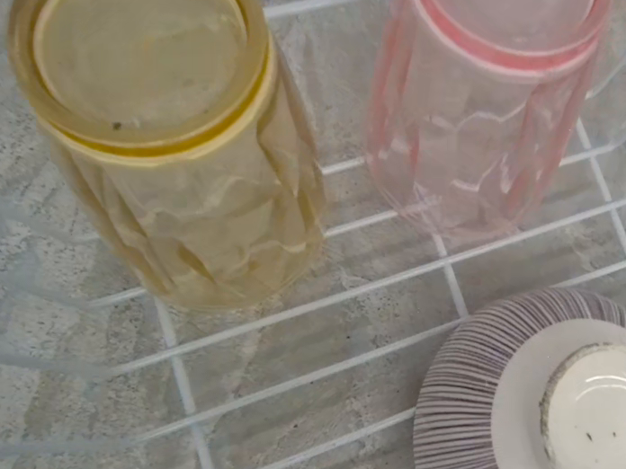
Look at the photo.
Depth of the yellow tumbler at x=163, y=108 from the viewer? Report lengths in millimetres. Digits only.
172

which one is more distant the spot at x=538, y=92 or the spot at x=478, y=293
spot at x=478, y=293

How far does the camera sit from the pink tumbler at x=489, y=52? Report lengths in millimetres. Digits only.
177

